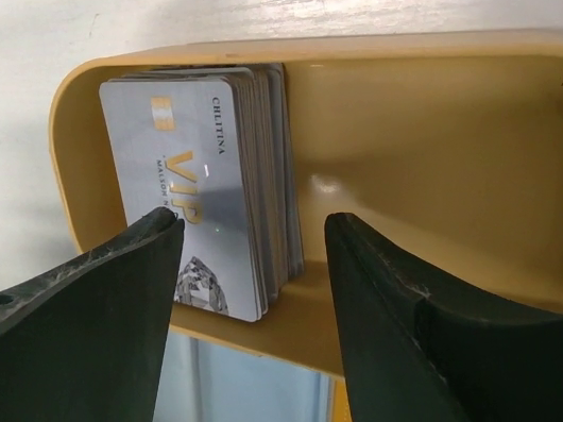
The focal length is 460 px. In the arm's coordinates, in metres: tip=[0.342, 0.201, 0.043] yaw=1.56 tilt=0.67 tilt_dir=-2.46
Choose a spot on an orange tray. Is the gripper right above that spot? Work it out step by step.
Orange tray: pixel (493, 146)
Going straight down, the gripper lands at: (254, 219)
Gap right in the picture ≈ 0.066 m
Gap up in the picture ≈ 0.027 m
Picture right, in the arm's axes = (cos(yaw), sin(yaw)) = (cos(1.56), sin(1.56)) = (0.011, 1.000)
Picture up, in the arm's axes = (-sin(yaw), cos(yaw)) = (-1.000, 0.011)
Move = gap right × picture right + gap up × picture up = 0.066 × (0.011, 1.000) + 0.027 × (-1.000, 0.011) = (-0.026, 0.066) m
Goal = tip + move = (0.342, 0.201) + (-0.026, 0.066) = (0.316, 0.267) m
Distance to move = √((-0.026)² + 0.066²) = 0.071 m
Lined up (within 0.02 m)? 0.071 ≥ 0.02, so no
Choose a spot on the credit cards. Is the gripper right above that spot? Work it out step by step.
Credit cards: pixel (185, 140)
Going straight down, the gripper lands at: (254, 219)
Gap right in the picture ≈ -0.024 m
Gap up in the picture ≈ 0.024 m
Picture right, in the arm's axes = (cos(yaw), sin(yaw)) = (cos(1.56), sin(1.56)) = (0.011, 1.000)
Picture up, in the arm's axes = (-sin(yaw), cos(yaw)) = (-1.000, 0.011)
Move = gap right × picture right + gap up × picture up = -0.024 × (0.011, 1.000) + 0.024 × (-1.000, 0.011) = (-0.024, -0.024) m
Goal = tip + move = (0.342, 0.201) + (-0.024, -0.024) = (0.318, 0.177) m
Distance to move = √((-0.024)² + (-0.024)²) = 0.034 m
Lined up (within 0.02 m)? 0.034 ≥ 0.02, so no
